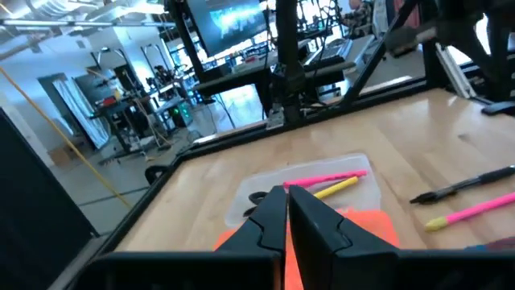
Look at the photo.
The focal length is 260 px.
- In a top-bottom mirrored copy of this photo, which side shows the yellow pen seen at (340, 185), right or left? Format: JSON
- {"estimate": "right"}
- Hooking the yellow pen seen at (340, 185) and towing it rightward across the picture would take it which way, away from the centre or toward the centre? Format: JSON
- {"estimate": "away from the centre"}
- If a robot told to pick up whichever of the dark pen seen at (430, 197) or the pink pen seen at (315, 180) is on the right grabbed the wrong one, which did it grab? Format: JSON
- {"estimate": "the pink pen"}
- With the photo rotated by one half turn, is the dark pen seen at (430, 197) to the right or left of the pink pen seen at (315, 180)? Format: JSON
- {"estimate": "left"}
